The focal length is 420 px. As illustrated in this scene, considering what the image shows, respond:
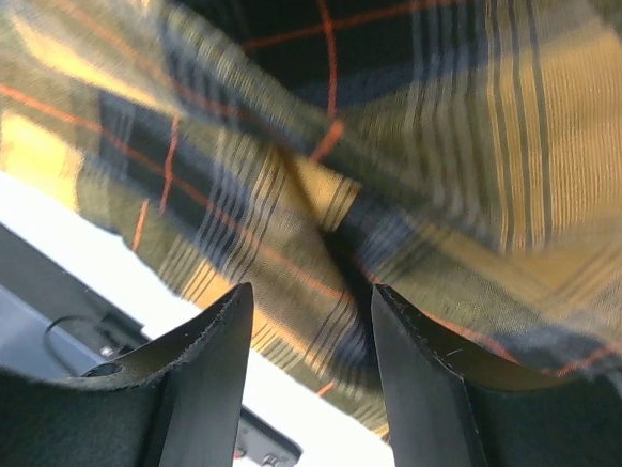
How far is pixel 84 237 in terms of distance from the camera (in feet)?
1.005

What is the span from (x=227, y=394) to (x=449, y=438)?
0.202 feet

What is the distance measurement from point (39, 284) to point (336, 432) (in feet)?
0.983

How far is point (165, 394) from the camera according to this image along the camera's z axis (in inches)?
2.54

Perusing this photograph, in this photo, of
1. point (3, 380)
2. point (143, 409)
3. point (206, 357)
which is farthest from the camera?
point (206, 357)

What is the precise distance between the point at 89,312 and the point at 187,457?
13.77 inches

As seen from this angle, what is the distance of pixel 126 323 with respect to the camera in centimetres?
34.6

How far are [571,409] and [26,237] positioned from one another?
15.90 inches

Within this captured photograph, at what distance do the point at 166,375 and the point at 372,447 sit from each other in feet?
0.940

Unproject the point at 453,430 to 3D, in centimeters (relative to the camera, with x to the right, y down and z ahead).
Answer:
(2.1, 3.0, 6.2)

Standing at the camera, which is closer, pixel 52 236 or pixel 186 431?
pixel 186 431

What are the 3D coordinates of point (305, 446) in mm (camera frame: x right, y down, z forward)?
(-6, 179, 350)

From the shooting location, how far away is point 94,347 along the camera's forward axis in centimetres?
41.5

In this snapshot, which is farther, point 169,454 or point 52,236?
point 52,236

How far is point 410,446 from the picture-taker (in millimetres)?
90

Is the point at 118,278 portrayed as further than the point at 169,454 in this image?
Yes

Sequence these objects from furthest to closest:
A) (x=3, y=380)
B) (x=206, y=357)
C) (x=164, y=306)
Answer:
(x=164, y=306) > (x=206, y=357) > (x=3, y=380)

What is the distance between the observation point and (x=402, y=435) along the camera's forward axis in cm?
9.9

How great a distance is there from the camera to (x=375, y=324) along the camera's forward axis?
0.144 meters

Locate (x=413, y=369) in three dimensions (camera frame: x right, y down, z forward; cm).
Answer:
(2.1, 2.8, 8.8)

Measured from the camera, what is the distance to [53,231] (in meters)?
0.320

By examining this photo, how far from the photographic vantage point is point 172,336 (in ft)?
0.324
